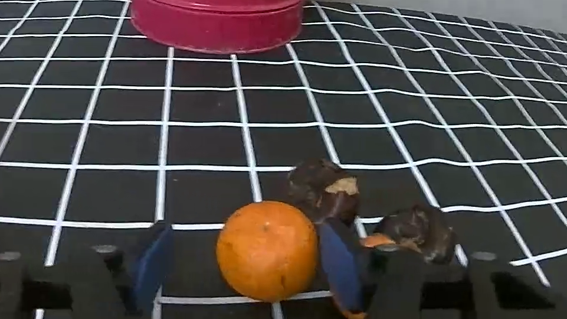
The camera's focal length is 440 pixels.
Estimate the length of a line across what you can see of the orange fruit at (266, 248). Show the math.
Real size: about 3.6 cm
Endpoints: (266, 201), (266, 301)
Size in pixels = 301 - 201 = 100 px
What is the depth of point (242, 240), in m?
0.146
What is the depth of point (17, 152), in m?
0.208
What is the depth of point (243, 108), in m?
0.262
